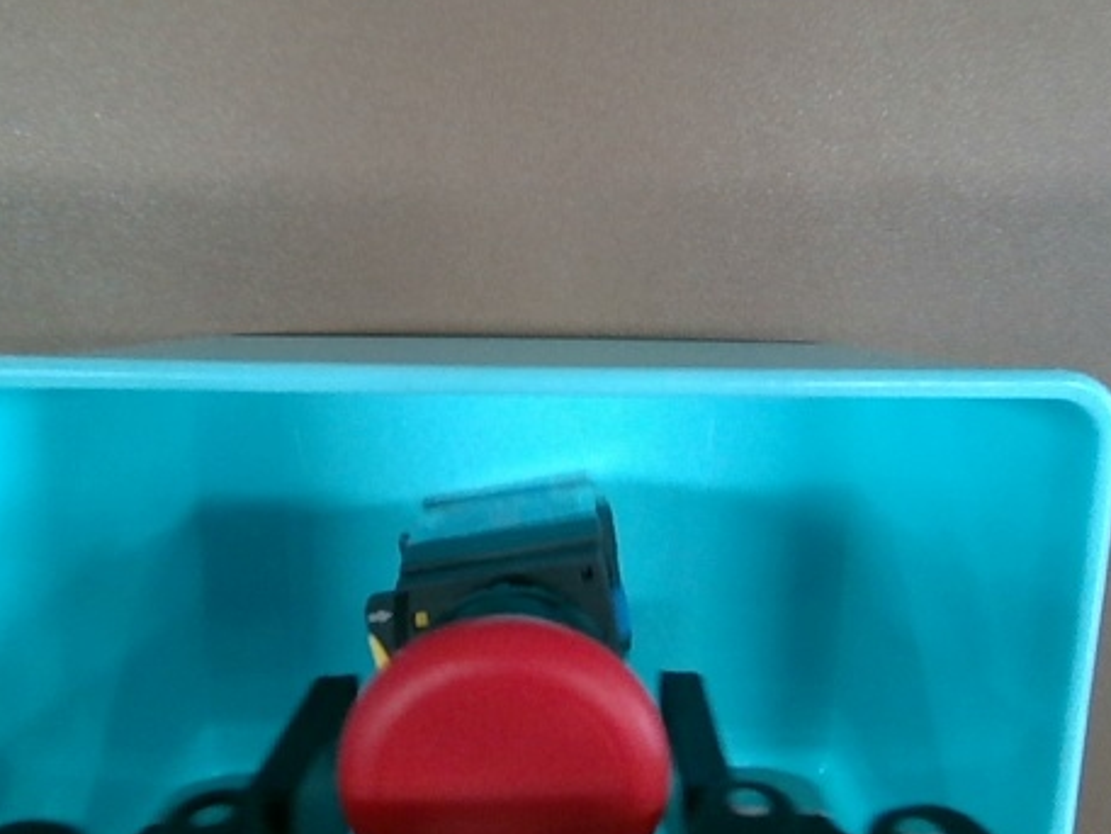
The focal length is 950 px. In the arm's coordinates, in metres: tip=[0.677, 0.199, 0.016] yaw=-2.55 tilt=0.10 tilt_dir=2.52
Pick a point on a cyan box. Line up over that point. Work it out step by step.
Cyan box: at (951, 553)
Spot straight below the gripper: (513, 651)
Error right in the picture ≈ 0.071 m
Error up in the picture ≈ 0.034 m
Picture right, in the arm's axes = (cos(yaw), sin(yaw)) = (cos(-2.55), sin(-2.55)) = (-0.830, -0.558)
Picture up, in the arm's axes = (-sin(yaw), cos(yaw)) = (0.558, -0.830)
Move = error right × picture right + error up × picture up = 0.071 × (-0.830, -0.558) + 0.034 × (0.558, -0.830) = (-0.040, -0.068) m
New position = tip + move = (0.677, 0.199) + (-0.040, -0.068) = (0.637, 0.131) m
Length of the move = √((-0.040)² + (-0.068)²) = 0.079 m
Already lined up (within 0.02 m)? 0.079 ≥ 0.02, so no
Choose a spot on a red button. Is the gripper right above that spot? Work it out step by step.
Red button: at (506, 796)
Spot straight below the gripper: (513, 651)
Error right in the picture ≈ 0.001 m
Error up in the picture ≈ 0.022 m (measured parallel to the ground, though from here the point appears below the landing spot)
Picture right, in the arm's axes = (cos(yaw), sin(yaw)) = (cos(-2.55), sin(-2.55)) = (-0.830, -0.558)
Picture up, in the arm's axes = (-sin(yaw), cos(yaw)) = (0.558, -0.830)
Move = error right × picture right + error up × picture up = 0.001 × (-0.830, -0.558) + 0.022 × (0.558, -0.830) = (0.011, -0.019) m
New position = tip + move = (0.677, 0.199) + (0.011, -0.019) = (0.688, 0.180) m
Length of the move = √(0.011² + (-0.019)²) = 0.022 m
Lined up (within 0.02 m)? 0.022 ≥ 0.02, so no
